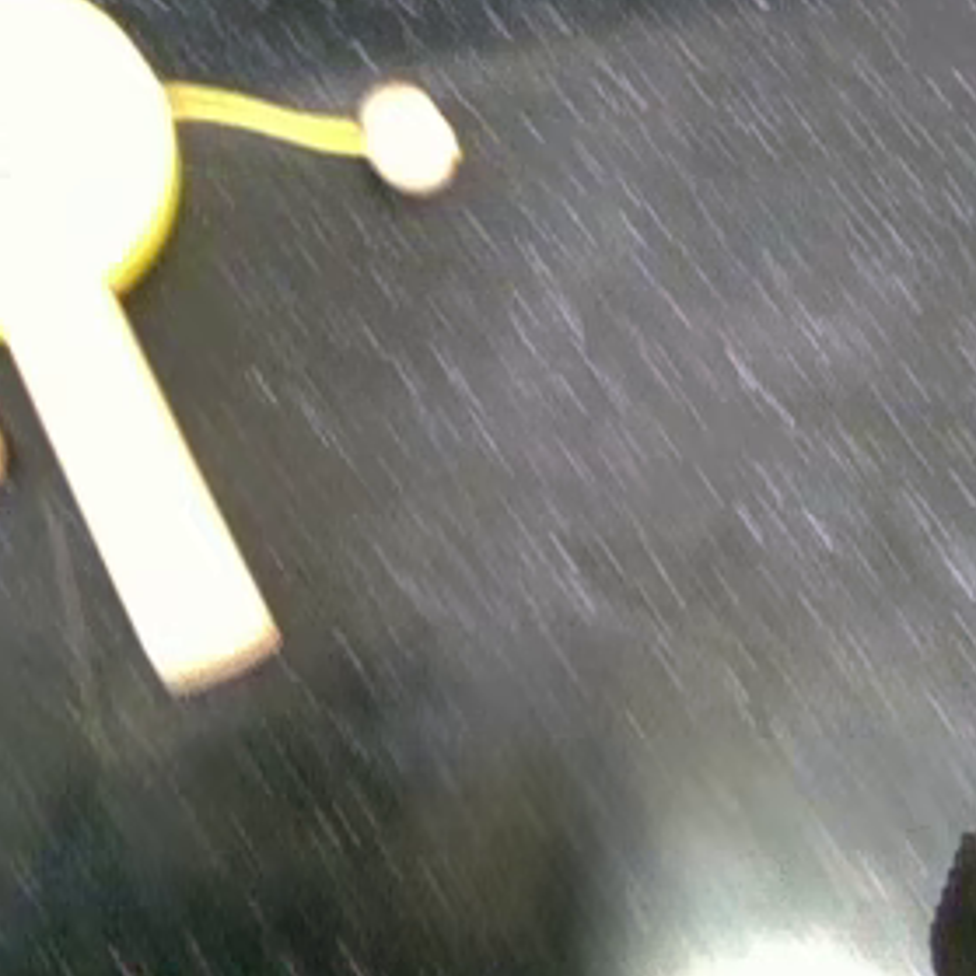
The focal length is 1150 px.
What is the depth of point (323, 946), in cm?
14.0
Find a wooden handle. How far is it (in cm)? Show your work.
Position in the image: (166, 543)
Endpoints: (82, 505), (186, 455)
Span in pixels = sqrt((186 - 82)^2 + (505 - 455)^2) = 115 px
Physical span ≈ 1.4 cm
Distance from the camera = focal length * physical span / span in pixels = 1150 * 1.4 / 115 = 14.0 cm
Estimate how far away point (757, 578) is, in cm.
15.8
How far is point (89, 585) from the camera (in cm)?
15.0
